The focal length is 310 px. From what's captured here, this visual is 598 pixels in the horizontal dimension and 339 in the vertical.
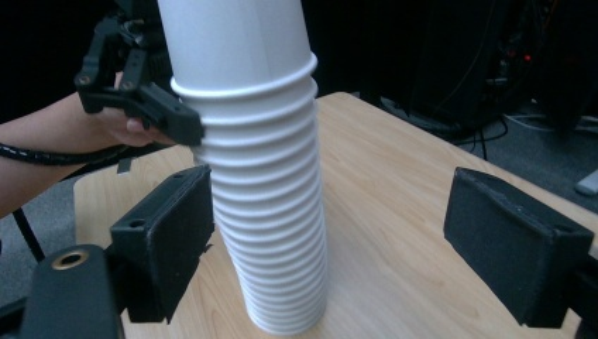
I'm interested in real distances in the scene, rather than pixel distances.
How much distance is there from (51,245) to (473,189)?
5.286ft

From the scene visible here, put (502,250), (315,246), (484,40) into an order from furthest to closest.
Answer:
1. (484,40)
2. (315,246)
3. (502,250)

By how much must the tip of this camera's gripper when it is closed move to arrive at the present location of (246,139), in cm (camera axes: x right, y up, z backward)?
(-3.8, 2.4, -6.2)

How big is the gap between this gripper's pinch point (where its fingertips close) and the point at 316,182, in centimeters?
11.4

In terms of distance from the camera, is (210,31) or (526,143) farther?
(526,143)

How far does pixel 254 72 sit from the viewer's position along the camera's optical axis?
0.515ft

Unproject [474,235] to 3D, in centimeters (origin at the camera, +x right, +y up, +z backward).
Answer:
(4.6, -1.7, -8.0)

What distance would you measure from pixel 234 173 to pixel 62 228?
152.9 cm

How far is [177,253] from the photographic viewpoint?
70 millimetres

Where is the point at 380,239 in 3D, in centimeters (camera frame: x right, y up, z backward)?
(10.5, -9.0, -39.3)

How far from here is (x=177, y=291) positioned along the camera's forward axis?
7.0 centimetres

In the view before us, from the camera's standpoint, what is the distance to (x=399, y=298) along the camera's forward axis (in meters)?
0.327

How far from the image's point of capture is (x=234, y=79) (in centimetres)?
15.7

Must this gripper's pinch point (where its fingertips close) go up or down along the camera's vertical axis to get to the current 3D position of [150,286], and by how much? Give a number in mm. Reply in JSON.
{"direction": "down", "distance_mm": 17}

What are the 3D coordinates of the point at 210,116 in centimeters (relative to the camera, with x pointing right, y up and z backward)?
(-4.8, 2.9, -16.8)

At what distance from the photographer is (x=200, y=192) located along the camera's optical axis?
8.1 cm

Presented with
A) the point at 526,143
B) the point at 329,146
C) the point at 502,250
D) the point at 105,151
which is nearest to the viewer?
the point at 502,250

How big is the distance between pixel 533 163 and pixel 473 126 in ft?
1.064

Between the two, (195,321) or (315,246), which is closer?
(315,246)

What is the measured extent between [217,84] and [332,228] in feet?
0.971

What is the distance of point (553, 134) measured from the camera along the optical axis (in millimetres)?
1669

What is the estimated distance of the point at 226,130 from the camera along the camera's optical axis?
0.171 m

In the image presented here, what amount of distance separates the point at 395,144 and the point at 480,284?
289mm

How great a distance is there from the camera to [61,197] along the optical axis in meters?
1.491

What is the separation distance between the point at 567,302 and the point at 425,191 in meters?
0.421

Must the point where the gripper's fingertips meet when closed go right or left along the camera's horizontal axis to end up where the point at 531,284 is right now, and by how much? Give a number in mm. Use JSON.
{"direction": "right", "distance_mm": 40}

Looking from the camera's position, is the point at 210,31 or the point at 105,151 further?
the point at 105,151
